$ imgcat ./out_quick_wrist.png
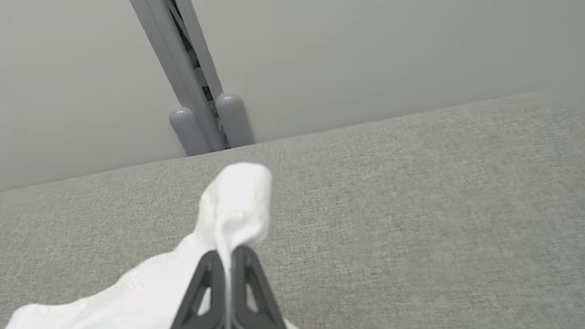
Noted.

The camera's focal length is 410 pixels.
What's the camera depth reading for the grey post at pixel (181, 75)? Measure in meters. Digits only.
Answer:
0.551
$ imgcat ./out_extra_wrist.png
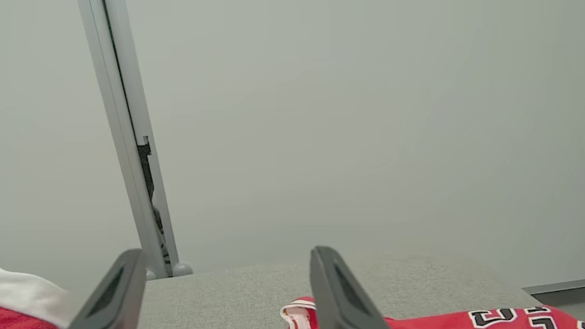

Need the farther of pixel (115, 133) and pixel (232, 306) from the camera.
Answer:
pixel (115, 133)
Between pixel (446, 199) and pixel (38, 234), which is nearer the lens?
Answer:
pixel (38, 234)
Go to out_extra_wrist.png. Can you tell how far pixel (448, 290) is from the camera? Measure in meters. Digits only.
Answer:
0.431
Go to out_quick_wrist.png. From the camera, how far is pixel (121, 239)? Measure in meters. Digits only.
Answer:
0.271
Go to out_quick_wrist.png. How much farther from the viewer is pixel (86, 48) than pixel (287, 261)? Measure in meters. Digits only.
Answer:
0.278
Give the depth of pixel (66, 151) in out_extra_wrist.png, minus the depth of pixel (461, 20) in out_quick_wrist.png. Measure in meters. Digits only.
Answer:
0.153
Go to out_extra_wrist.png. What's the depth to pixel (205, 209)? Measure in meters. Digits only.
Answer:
0.762
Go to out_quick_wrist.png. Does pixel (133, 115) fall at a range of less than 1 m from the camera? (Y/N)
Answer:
Y
